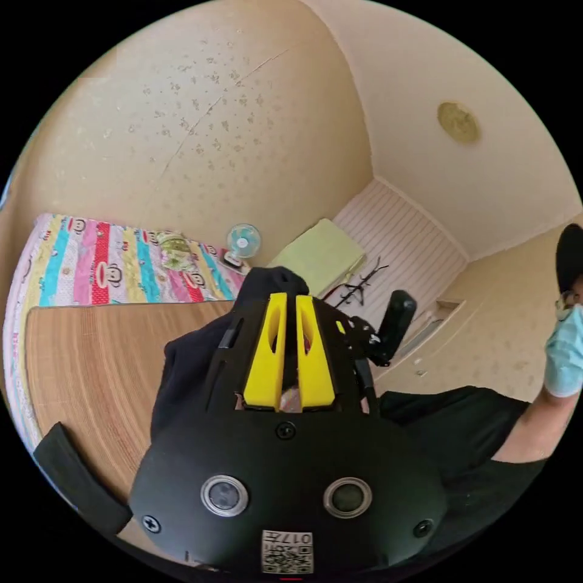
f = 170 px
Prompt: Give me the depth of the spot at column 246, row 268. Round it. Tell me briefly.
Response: Somewhere near 1.9 m.

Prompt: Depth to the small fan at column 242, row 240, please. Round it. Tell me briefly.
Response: Somewhere near 1.6 m.

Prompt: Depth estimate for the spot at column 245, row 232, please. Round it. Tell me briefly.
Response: Close to 1.6 m.

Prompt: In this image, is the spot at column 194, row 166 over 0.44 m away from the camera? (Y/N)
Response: Y

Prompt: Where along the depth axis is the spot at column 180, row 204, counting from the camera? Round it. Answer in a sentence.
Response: I'd say 1.1 m.

